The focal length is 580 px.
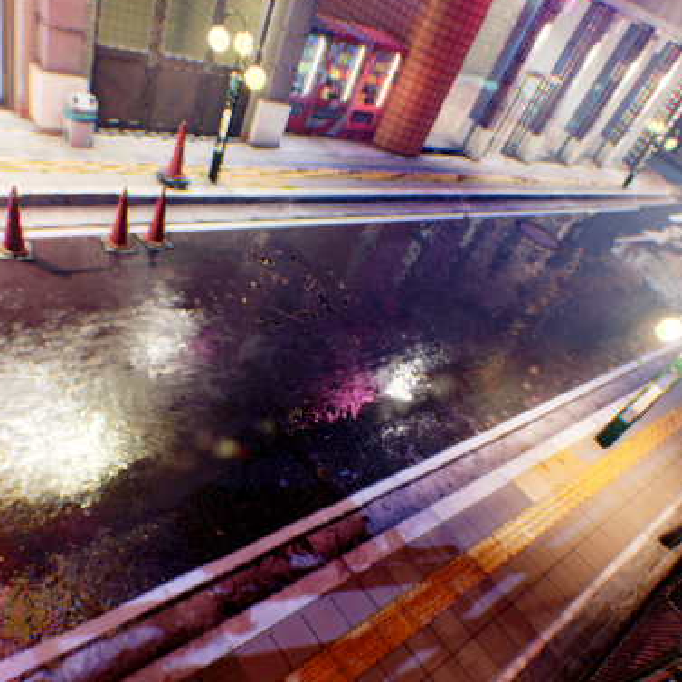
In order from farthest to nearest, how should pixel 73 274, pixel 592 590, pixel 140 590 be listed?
pixel 73 274 > pixel 592 590 > pixel 140 590

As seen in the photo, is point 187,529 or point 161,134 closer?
point 187,529

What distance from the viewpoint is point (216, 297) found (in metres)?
8.07

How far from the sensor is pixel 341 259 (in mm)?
10330

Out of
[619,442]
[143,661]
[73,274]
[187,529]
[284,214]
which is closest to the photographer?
[143,661]

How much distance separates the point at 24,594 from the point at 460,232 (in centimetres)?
1147

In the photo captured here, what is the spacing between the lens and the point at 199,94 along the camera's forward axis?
1078 centimetres

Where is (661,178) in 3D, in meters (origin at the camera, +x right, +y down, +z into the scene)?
(14.56, -7.15, 28.34)

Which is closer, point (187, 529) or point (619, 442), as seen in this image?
point (187, 529)

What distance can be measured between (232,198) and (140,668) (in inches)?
309

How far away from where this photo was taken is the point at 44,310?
6.61 metres

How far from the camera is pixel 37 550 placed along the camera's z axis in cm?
443

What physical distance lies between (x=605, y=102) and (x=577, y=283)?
30.4ft

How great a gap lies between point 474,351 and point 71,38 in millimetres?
7522

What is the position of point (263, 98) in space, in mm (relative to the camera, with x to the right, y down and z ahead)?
(-1483, -4439, 11576)

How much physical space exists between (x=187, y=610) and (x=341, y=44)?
38.4 feet

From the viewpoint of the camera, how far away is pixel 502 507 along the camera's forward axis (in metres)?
6.68

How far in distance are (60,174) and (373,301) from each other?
4.99m

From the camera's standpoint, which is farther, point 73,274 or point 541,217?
point 541,217

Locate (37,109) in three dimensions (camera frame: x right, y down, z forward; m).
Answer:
(-4.57, -3.39, 9.08)

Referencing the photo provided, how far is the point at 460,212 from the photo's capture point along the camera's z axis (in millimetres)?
14476

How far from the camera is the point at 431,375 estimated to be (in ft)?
28.3

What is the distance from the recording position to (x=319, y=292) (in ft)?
30.3
